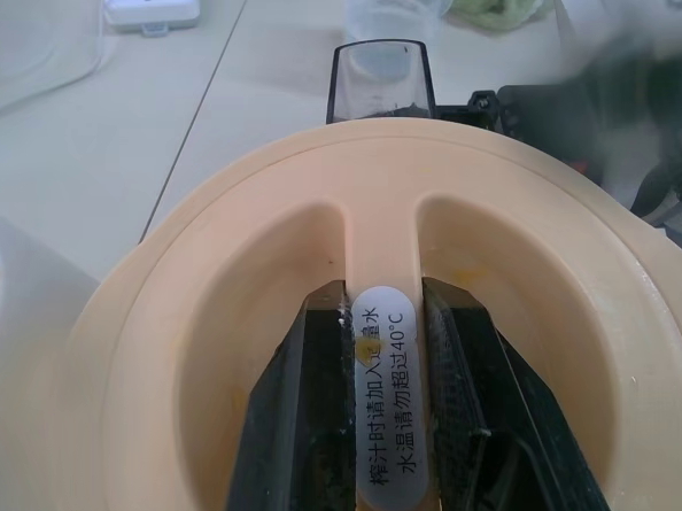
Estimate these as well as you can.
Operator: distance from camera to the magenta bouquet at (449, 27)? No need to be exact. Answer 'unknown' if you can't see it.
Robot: unknown
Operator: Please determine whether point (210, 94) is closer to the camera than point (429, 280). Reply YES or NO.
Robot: NO
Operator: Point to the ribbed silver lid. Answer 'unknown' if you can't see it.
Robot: unknown
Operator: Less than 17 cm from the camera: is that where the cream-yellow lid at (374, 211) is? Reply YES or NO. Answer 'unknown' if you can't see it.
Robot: YES
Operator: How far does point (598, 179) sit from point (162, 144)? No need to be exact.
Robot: About 31 cm
